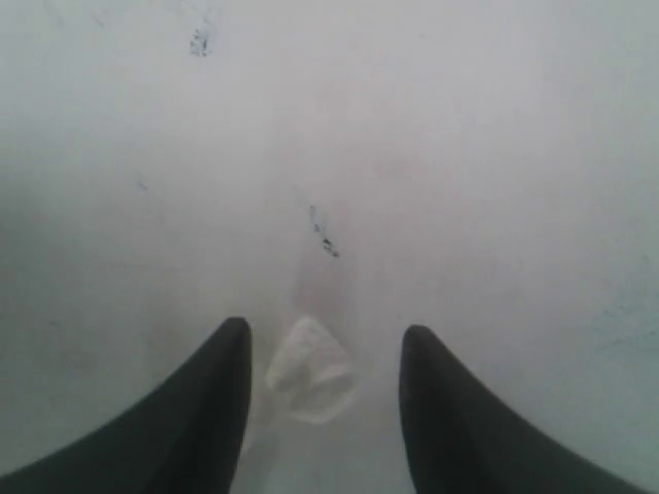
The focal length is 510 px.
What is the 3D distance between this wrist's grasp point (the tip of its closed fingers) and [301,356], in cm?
2.5

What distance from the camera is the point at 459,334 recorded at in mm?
142

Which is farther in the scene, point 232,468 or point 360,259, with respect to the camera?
point 360,259

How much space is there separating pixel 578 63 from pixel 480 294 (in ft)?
0.24

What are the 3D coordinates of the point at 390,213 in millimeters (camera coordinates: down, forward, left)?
(-4, 146, -18)

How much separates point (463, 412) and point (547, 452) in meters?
0.01

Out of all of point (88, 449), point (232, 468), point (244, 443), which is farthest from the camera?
point (244, 443)

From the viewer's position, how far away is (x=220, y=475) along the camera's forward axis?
0.09 meters

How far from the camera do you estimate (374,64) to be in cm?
14.9

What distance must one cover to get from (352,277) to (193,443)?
79 mm

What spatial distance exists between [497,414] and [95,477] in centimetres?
5.8

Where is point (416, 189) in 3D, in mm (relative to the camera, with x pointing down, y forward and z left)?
(-10, 146, -25)

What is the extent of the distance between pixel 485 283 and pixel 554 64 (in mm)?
66

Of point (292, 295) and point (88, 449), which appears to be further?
point (292, 295)

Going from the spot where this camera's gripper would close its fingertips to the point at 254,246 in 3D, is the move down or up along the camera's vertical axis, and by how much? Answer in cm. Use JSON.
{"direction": "up", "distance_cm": 2.6}

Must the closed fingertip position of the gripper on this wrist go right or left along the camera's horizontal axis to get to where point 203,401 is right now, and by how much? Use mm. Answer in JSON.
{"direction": "left", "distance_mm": 19}

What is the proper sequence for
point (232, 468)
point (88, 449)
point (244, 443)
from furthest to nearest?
point (244, 443), point (232, 468), point (88, 449)

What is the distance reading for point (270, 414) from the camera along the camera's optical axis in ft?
0.47

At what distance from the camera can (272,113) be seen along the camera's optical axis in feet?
0.49

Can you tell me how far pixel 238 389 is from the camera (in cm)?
10.4

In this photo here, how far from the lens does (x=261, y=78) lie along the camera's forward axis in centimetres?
15.0

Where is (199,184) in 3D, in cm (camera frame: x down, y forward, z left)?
(-1.2, 14.9, 3.8)

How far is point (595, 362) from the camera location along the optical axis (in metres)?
0.14

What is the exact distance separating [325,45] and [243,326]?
0.09m

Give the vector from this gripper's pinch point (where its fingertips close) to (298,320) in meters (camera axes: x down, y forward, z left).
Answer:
(-0.005, 0.025, 0.008)

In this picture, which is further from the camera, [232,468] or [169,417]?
[232,468]

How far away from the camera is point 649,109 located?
14.5 centimetres
